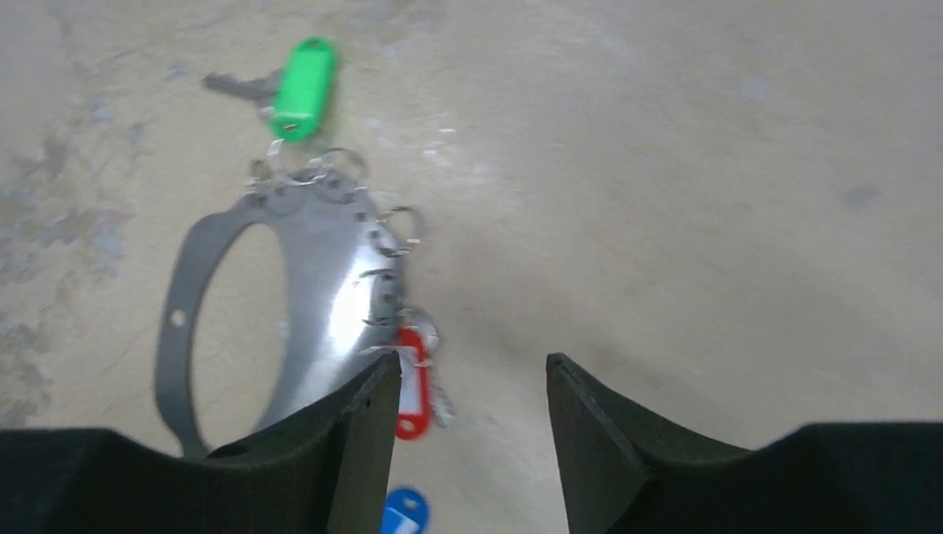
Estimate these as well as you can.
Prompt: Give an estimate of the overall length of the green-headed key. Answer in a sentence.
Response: It measures roughly 4.8cm.

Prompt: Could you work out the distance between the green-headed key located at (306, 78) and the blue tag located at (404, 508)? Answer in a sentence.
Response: My estimate is 19.0cm.

